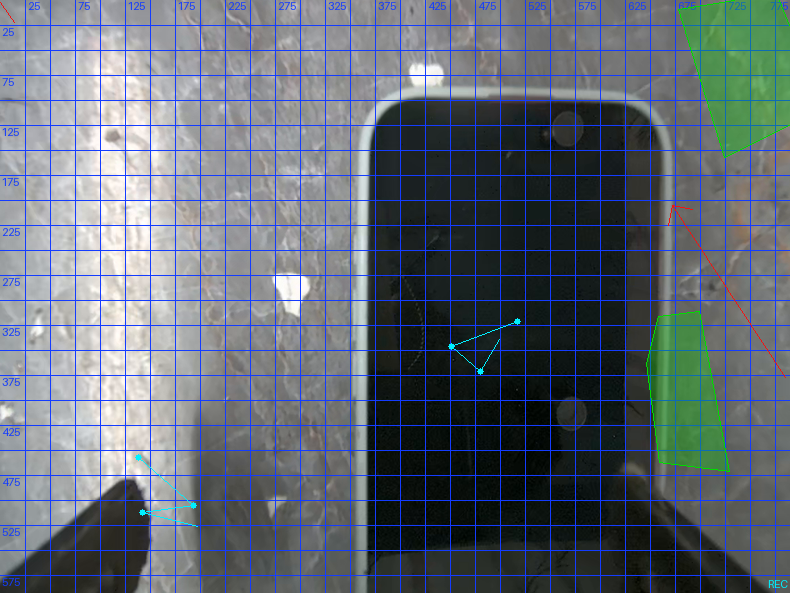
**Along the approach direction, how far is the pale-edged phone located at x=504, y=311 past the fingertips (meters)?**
0.03 m

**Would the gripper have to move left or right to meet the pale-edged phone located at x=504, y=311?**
right

